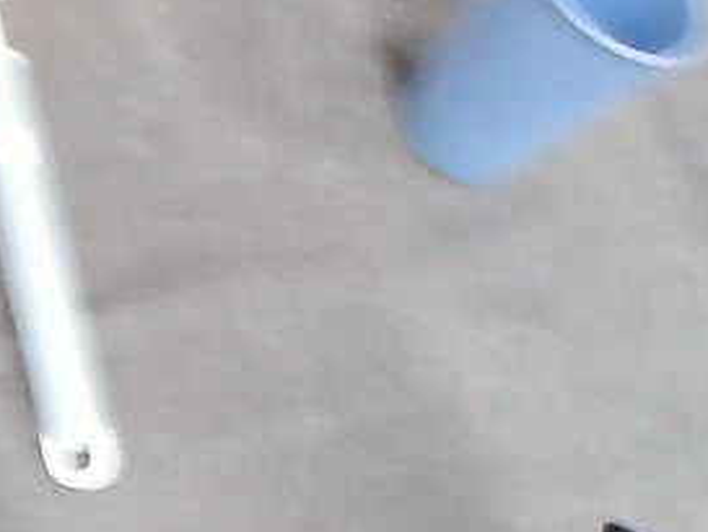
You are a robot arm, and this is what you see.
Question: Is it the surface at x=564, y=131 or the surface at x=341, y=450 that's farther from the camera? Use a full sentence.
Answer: Of the surface at x=564, y=131 and the surface at x=341, y=450, the one with the larger depth is the surface at x=564, y=131.

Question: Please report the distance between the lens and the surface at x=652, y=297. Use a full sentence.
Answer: From the lens, the surface at x=652, y=297 is about 21.7in away.

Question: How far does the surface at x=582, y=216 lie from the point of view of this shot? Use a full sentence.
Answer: From the lens, the surface at x=582, y=216 is about 21.8in away.

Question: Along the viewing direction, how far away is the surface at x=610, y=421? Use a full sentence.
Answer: The camera sees the surface at x=610, y=421 at a depth of 19.8in.

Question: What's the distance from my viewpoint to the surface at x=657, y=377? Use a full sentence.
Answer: The depth of the surface at x=657, y=377 is 20.8in.

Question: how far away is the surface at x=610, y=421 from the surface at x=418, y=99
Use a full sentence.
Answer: The distance separating the surface at x=418, y=99 and the surface at x=610, y=421 is roughly 6.2in.

